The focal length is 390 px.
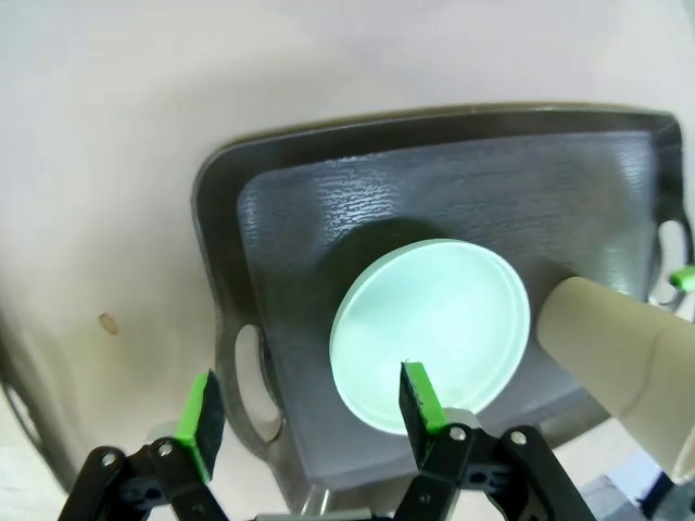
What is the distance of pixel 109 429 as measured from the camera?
24.1 cm

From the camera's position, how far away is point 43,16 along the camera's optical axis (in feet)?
0.524

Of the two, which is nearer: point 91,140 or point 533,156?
point 91,140

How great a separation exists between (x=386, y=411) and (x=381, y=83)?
0.621 feet

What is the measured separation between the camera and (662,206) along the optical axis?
27.4 centimetres

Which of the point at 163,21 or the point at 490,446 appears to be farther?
the point at 163,21

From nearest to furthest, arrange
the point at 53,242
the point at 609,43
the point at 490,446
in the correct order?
the point at 490,446
the point at 53,242
the point at 609,43

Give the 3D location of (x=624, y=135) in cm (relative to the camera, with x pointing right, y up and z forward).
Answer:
(23.3, 10.9, 24.9)

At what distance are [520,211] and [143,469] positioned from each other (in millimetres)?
257

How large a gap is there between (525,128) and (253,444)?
0.879 feet

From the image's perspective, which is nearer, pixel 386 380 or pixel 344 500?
pixel 386 380

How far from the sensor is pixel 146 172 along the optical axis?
0.666ft

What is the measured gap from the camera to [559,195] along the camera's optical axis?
0.827 ft

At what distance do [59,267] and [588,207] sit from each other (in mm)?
375

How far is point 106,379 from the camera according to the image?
0.231 metres

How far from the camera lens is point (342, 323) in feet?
0.634

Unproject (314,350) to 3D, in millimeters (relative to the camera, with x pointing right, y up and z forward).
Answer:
(-16, -52, 246)

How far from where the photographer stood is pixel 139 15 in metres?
0.176

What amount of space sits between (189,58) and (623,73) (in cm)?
33.1

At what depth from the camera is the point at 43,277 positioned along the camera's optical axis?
20.5 cm

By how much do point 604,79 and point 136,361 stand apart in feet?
1.328

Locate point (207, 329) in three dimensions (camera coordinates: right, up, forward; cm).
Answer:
(-8.2, -3.8, 23.5)

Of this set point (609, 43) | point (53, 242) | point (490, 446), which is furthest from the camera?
point (609, 43)
